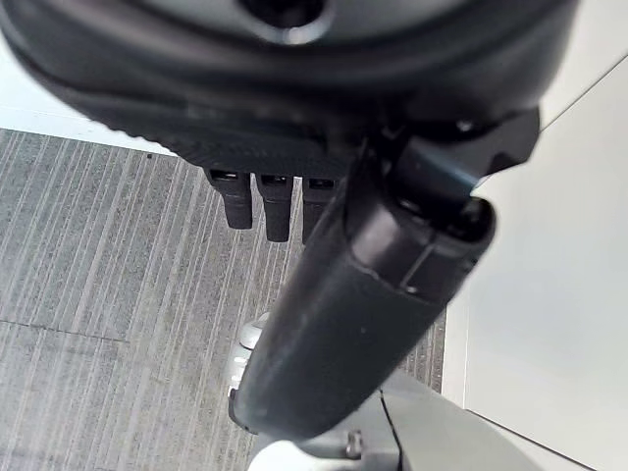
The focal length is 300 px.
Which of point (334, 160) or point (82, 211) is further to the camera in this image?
point (82, 211)

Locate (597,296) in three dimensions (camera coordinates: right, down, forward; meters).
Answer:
(0.269, 0.049, 0.296)

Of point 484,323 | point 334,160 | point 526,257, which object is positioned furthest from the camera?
point 484,323

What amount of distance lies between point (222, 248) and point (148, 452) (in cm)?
40.9

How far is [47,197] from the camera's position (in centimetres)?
67.5

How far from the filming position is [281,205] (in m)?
0.143

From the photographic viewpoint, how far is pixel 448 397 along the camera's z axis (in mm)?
582

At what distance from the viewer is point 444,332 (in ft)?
2.032

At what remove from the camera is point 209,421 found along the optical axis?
1.879 ft

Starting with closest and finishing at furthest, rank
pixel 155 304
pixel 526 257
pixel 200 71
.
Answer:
pixel 200 71 → pixel 526 257 → pixel 155 304

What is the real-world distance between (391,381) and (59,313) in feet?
2.580

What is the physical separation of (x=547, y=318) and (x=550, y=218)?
0.414 feet

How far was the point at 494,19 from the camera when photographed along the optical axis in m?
0.039

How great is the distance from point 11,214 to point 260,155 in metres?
0.921

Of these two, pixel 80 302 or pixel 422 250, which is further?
pixel 80 302

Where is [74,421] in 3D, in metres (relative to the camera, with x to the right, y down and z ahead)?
(-0.489, 0.334, 0.565)

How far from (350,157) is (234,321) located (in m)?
0.624

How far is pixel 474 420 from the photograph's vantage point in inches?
3.47

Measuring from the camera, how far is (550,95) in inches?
15.41

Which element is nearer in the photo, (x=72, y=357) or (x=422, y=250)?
(x=422, y=250)

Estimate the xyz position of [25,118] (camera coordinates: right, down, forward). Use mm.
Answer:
(-696, -298, 668)

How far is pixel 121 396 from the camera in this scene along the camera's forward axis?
58.1 centimetres

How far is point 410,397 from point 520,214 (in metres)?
0.460
